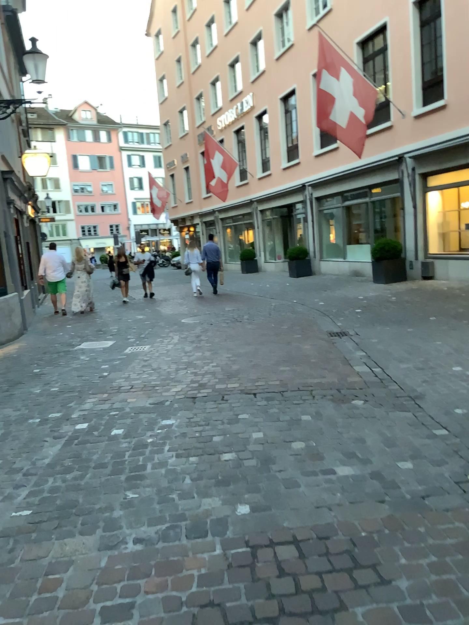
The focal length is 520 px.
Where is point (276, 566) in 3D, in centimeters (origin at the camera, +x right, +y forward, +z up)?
(17, 211, -106)

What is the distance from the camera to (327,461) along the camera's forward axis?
3.07 metres

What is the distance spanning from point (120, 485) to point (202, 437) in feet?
2.58

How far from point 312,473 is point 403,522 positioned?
2.11 feet

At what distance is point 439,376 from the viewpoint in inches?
181

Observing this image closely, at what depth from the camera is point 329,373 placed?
196 inches

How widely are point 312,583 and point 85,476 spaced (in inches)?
64.8

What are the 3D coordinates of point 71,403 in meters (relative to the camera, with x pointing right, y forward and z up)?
(-1.47, 4.72, -0.88)

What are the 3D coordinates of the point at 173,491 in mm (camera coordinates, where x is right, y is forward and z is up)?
(-326, 2828, -1007)

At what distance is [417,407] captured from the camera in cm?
387

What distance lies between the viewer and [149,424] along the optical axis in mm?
3934

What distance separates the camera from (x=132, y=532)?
2451 mm

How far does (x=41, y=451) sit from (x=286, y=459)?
171 centimetres

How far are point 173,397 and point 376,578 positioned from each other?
9.30ft

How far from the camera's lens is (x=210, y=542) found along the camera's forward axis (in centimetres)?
232

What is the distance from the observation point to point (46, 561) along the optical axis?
2.29 meters

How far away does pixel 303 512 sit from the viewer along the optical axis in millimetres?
2512
